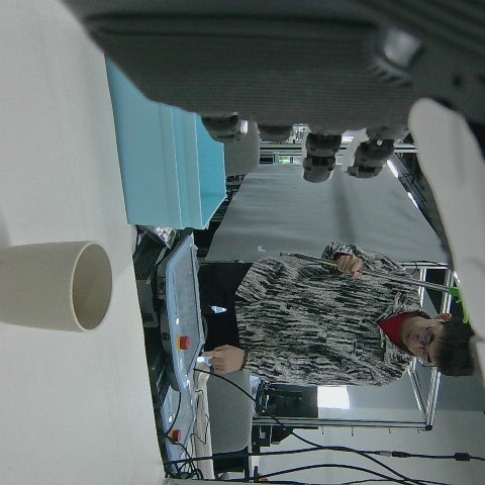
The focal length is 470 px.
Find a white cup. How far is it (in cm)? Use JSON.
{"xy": [50, 285], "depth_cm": 36.0}
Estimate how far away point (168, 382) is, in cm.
101.5
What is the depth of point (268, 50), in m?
0.075
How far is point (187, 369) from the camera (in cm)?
104.5
